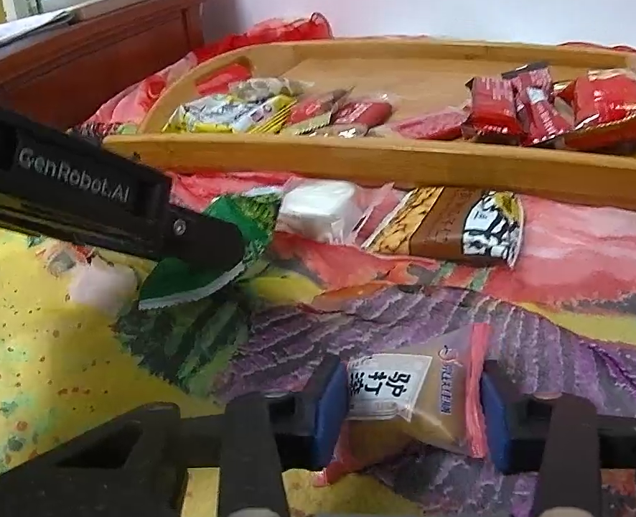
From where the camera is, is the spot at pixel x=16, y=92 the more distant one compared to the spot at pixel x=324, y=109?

yes

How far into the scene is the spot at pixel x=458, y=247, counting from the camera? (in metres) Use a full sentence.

The depth of the spot at pixel x=458, y=247 is 0.220 m.

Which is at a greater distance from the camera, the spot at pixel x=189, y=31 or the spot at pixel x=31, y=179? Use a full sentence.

For the spot at pixel x=189, y=31 versus the spot at pixel x=31, y=179, the deeper object is the spot at pixel x=189, y=31.

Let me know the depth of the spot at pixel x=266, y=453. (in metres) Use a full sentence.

The range from the camera to the spot at pixel x=266, y=453 is 0.076 m.

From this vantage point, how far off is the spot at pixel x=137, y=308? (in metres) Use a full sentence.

Looking through the camera, the spot at pixel x=137, y=308 is about 0.243 m away.

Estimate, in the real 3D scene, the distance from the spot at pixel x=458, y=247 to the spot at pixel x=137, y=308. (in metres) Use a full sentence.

The spot at pixel x=458, y=247 and the spot at pixel x=137, y=308 are 0.149 m apart.

